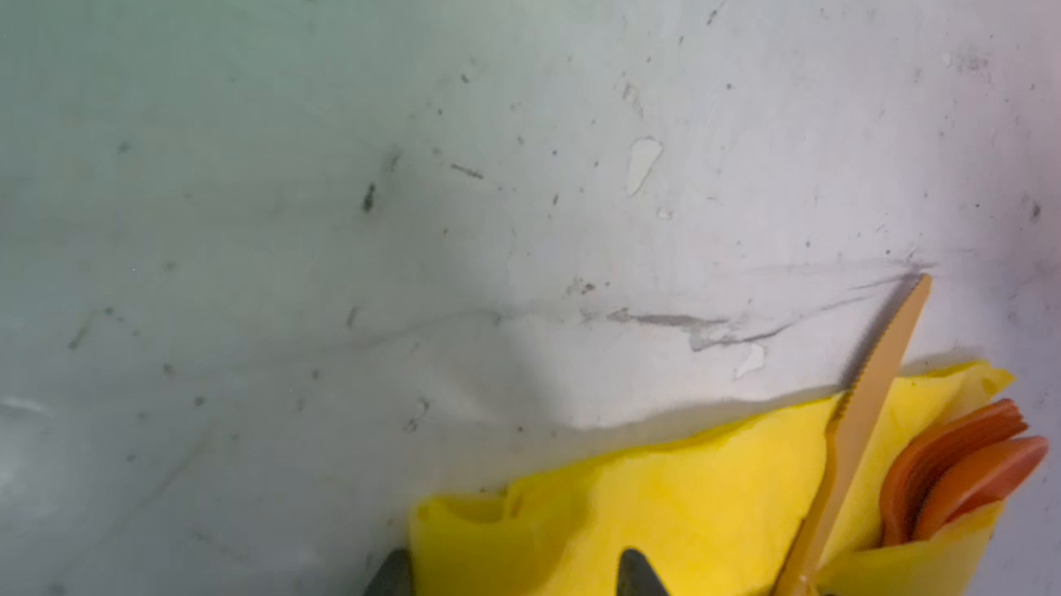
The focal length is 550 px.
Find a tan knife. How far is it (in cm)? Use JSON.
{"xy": [851, 425], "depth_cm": 14.7}
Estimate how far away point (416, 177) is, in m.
0.089
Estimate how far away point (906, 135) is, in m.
0.146
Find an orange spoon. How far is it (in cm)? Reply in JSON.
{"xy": [986, 476], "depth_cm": 16.1}
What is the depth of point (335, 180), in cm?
8.3
